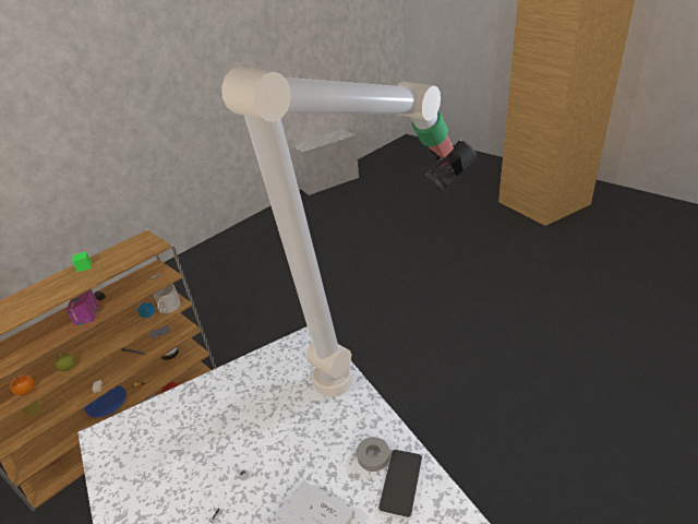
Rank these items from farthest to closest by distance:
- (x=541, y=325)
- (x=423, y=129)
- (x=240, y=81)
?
(x=541, y=325), (x=423, y=129), (x=240, y=81)

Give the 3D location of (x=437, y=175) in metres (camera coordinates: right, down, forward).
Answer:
(0.238, -0.232, 1.334)

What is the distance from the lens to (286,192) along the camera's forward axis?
0.89 metres

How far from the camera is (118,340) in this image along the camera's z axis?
6.635ft

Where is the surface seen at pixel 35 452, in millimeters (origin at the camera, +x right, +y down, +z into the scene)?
(-1244, 755, 1981)

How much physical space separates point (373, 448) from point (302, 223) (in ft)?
1.71

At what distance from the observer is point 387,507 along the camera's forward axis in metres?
0.98

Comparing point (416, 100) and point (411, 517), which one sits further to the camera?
point (416, 100)

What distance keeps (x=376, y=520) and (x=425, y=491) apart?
0.11m

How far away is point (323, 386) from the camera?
1210mm

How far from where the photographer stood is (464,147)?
1.33 m

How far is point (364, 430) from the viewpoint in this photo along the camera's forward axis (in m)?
1.14

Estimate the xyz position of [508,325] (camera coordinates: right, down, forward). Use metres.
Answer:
(0.816, 0.326, 2.548)

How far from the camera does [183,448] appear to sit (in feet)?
3.75

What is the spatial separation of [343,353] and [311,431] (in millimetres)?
192

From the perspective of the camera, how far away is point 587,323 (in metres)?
2.51

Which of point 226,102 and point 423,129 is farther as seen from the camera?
point 423,129

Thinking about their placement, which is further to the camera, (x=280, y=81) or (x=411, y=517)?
(x=411, y=517)

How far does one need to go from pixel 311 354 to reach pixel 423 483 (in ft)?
1.24

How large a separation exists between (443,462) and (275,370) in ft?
3.28

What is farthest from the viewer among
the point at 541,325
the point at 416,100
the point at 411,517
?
the point at 541,325

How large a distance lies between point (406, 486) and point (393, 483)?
27 millimetres

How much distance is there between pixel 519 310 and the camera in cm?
263.4
